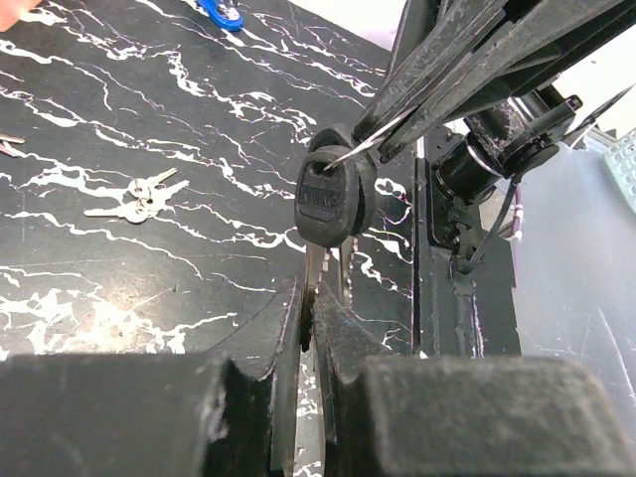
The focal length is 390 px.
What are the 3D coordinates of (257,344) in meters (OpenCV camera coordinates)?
(-0.012, 0.023, 0.086)

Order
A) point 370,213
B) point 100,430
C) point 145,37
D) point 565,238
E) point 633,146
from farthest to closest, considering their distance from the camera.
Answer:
1. point 633,146
2. point 565,238
3. point 145,37
4. point 370,213
5. point 100,430

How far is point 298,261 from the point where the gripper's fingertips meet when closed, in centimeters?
19.0

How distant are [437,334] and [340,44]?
0.410m

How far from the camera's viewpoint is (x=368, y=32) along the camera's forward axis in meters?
0.585

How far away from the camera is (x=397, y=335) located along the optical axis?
13.41 inches

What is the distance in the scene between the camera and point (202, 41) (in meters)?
0.430

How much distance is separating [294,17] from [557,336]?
51.3cm

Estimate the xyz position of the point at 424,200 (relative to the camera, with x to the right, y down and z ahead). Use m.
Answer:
(0.130, -0.047, 0.445)

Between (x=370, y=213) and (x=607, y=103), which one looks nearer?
(x=370, y=213)

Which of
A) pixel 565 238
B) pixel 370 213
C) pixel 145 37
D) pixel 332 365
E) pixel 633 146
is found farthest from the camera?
pixel 633 146

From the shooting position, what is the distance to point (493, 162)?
400mm

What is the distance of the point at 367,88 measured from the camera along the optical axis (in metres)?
0.510

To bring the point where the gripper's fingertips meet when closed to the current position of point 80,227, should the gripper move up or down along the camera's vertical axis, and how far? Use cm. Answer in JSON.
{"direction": "up", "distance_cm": 2.9}

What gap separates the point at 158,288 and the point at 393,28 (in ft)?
1.736

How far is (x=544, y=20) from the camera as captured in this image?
9.9cm

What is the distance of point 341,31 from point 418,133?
20.56 inches

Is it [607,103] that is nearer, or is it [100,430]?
[100,430]

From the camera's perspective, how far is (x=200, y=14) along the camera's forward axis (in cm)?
45.2

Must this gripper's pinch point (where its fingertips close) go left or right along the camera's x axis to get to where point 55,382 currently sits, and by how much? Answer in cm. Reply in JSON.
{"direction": "left", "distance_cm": 2.0}

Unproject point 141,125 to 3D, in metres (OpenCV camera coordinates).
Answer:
(-0.150, -0.102, 0.344)

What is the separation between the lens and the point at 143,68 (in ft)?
1.240

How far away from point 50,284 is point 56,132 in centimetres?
13.2

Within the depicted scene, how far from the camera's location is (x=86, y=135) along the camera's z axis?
31.8cm

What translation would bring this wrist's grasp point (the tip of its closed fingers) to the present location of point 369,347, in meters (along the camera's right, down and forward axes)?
(0.014, 0.004, -0.065)

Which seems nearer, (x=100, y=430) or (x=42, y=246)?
(x=100, y=430)

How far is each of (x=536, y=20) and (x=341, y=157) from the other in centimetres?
6.1
